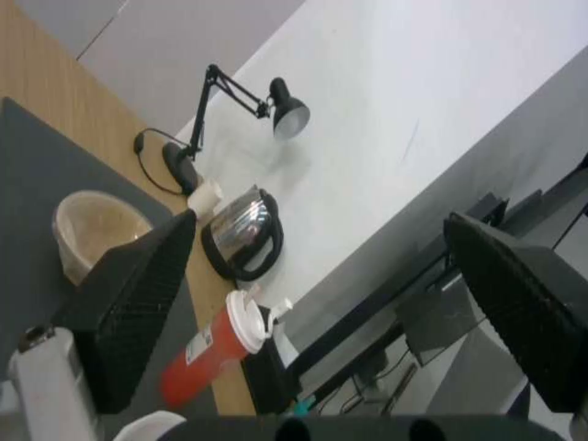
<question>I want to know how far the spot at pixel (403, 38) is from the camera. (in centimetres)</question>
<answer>103.0</answer>
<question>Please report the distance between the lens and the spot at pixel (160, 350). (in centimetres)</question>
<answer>55.9</answer>
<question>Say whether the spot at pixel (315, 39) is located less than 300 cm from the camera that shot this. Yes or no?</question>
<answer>yes</answer>
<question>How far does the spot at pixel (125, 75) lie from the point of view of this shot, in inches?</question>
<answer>46.8</answer>
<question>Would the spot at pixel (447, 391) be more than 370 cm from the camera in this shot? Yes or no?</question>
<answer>no</answer>
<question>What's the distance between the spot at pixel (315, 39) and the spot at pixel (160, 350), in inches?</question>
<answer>40.7</answer>
